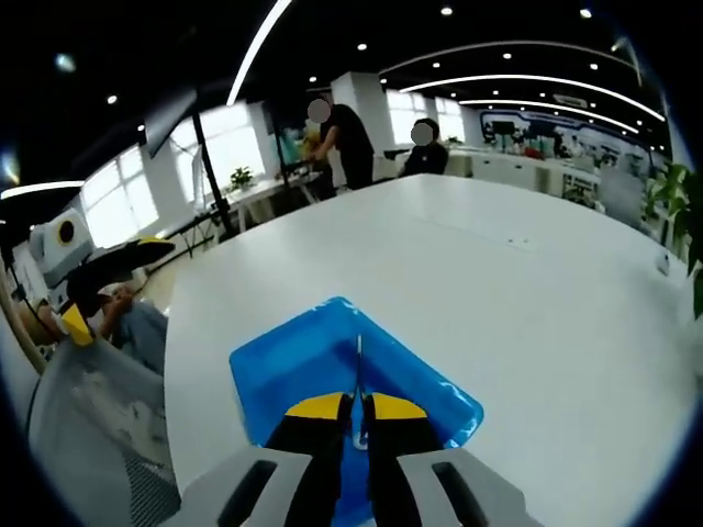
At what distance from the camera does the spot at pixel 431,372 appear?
13.6 centimetres.
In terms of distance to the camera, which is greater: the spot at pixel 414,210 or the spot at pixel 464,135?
The spot at pixel 464,135.
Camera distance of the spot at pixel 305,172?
215.0 centimetres.
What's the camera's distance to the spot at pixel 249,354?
18.5 centimetres.
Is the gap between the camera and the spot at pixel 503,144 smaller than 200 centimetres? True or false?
False.
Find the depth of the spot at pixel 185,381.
21.4 centimetres.
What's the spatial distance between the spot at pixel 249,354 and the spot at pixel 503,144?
536.4 centimetres.
